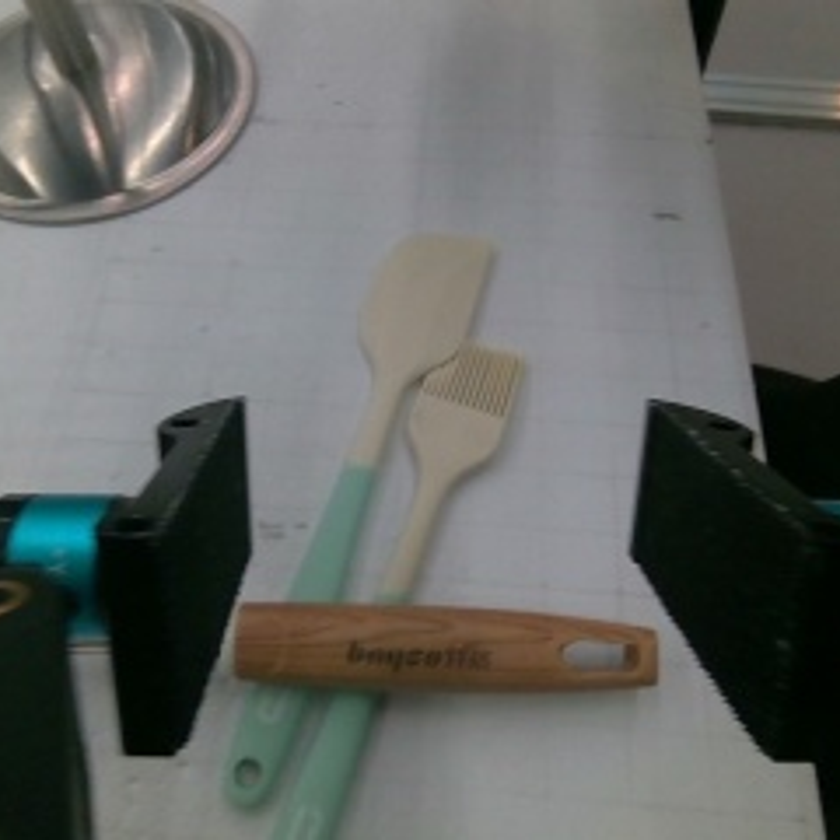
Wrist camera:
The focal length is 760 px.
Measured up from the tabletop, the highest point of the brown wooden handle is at 3 cm.
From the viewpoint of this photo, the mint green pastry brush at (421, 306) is 29 cm away.
